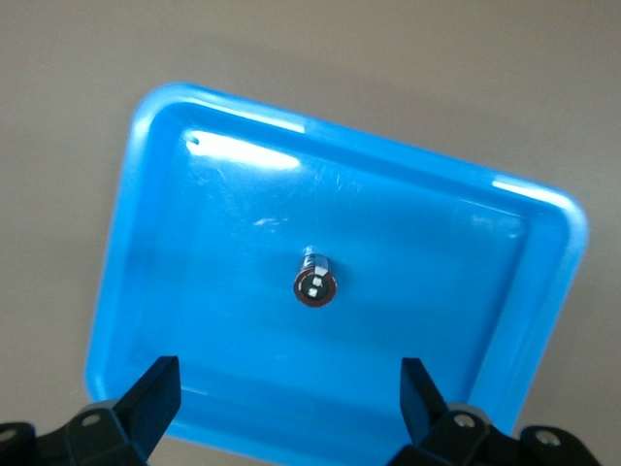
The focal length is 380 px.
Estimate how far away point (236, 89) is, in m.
0.281
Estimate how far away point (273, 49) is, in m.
0.276
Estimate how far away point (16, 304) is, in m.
0.308
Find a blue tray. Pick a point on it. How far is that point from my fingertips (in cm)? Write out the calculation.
Where the fingertips would meet: pixel (290, 379), depth ≈ 16.4 cm
Blue tray: pixel (453, 254), depth ≈ 29.9 cm
Forward = object depth - fingertip depth = 29.9 - 16.4 = 13.5 cm
Right of the fingertips ≈ 12.2 cm
Down from the fingertips ≈ -4.8 cm
Straight-line distance = √(forward² + right² + down²) = √(13.5² + 12.2² + (-4.8)²) = 18.8 cm
